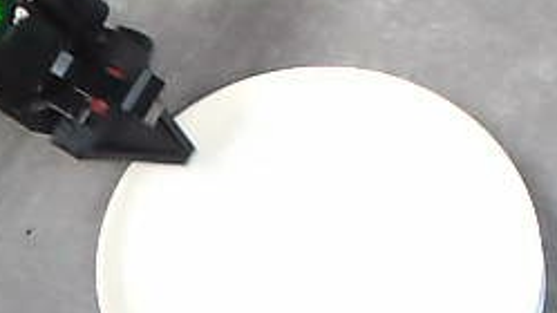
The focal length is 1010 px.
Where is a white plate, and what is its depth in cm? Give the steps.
Position in the image: (321, 289)
Endpoints: (97, 271), (542, 271)
Span in pixels = 542 − 97 = 445 px
True span ≈ 20.7 cm
Distance from the camera = focal length × true span / span in pixels = 1010 × 20.7 / 445 = 47.0 cm
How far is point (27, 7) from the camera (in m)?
0.419
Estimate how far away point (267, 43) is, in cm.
57.8
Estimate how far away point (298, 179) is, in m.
0.513
